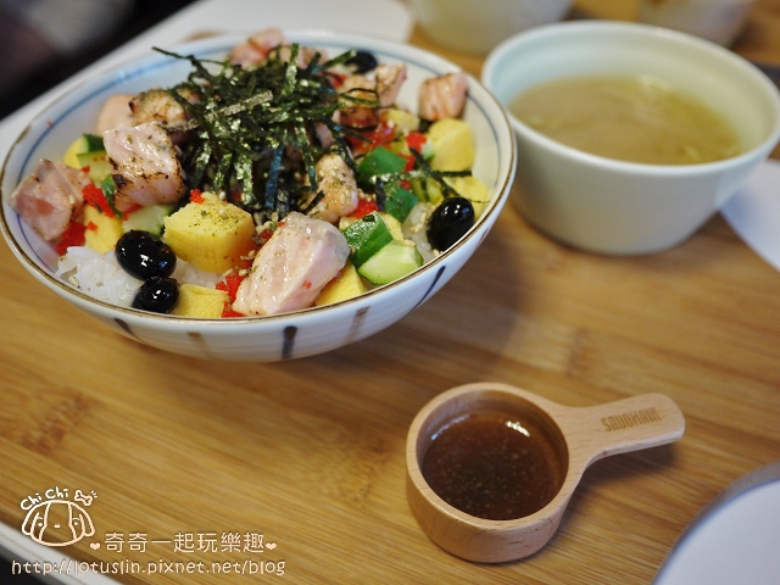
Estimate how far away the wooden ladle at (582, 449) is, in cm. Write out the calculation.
Edges: (410, 423), (679, 439)
Real size ≈ 9.8 cm
Apparent size = √((679 - 410)² + (439 - 423)²) = 269 px
Focal length ≈ 630 px
Distance = focal length · real size / apparent size = 630 · 9.8 / 269 = 23.0 cm
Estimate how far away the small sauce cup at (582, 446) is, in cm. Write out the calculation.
Edges: (413, 417), (682, 437)
Real size ≈ 9.8 cm
Apparent size = √((682 - 413)² + (437 - 417)²) = 270 px
Distance = focal length · real size / apparent size = 630 · 9.8 / 270 = 22.9 cm
